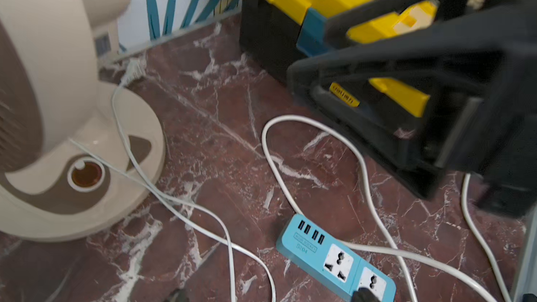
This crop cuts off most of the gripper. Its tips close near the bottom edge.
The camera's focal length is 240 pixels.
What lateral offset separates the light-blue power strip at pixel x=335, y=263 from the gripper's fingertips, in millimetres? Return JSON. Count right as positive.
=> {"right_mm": 86}
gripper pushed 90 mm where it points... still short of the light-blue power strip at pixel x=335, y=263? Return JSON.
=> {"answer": true}
